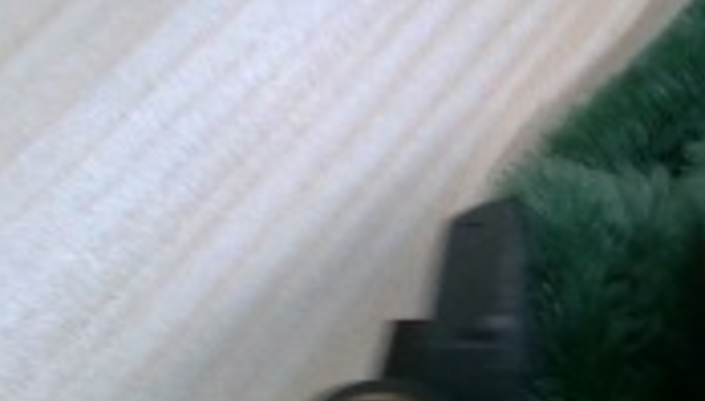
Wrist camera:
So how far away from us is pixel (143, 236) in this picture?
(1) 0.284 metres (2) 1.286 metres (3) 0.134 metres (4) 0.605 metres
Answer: 3
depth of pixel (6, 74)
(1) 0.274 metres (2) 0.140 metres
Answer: 2
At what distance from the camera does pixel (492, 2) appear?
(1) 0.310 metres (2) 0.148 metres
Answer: 2
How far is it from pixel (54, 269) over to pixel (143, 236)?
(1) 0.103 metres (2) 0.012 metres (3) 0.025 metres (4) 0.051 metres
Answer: 2
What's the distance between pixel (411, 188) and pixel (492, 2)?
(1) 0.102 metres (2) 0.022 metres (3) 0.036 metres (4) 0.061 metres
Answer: 3
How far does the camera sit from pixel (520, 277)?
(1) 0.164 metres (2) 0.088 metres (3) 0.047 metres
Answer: 2
